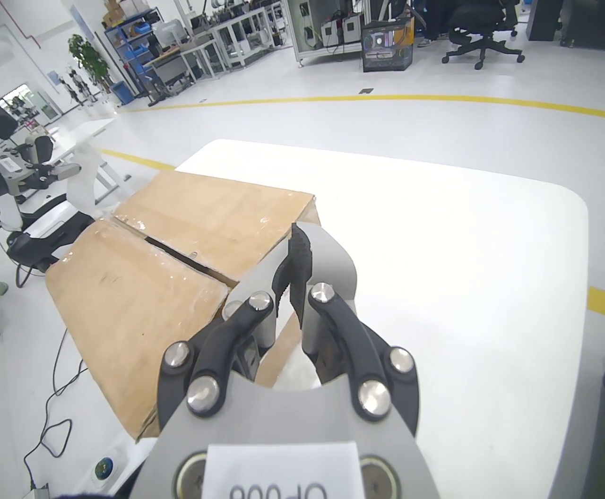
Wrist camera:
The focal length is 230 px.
If you stretched a string from the point at (431, 270) straight to the point at (168, 252), how long would it be (cm)?
Around 34.2 cm.
depth of the point at (122, 49) relative to the point at (168, 252), how much more
[cm]
Around 401.8 cm.
Camera-to-point at (361, 432) range (cm)?
Around 5.1 cm.
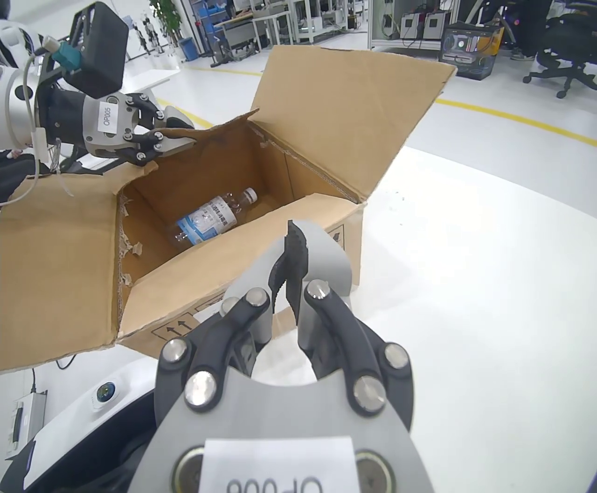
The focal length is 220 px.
If you stretched a string from the point at (323, 293) straight to the point at (472, 159), how long would it be (cm)?
Around 172.6 cm.
depth of the point at (293, 17) relative to the point at (323, 293), how much more
[cm]
Around 376.9 cm.
Camera-to-point at (102, 33) range (cm)?
Around 15.7 cm.
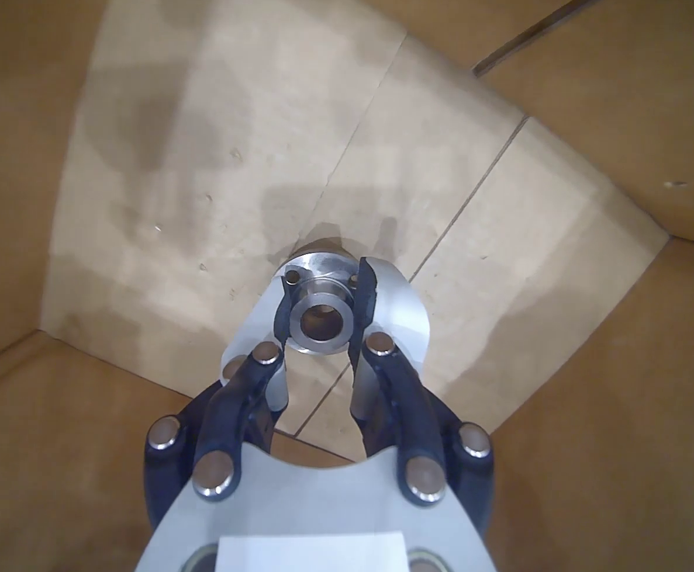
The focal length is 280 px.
If you stretched a string from the point at (389, 343) straight to the point at (87, 265), how long would it be (cm)?
Around 15.8 cm.
depth of the point at (335, 440) relative to the point at (389, 343), how much more
[cm]
Around 9.6 cm.
Camera-to-point at (196, 130) range (cm)?
Around 11.5 cm.
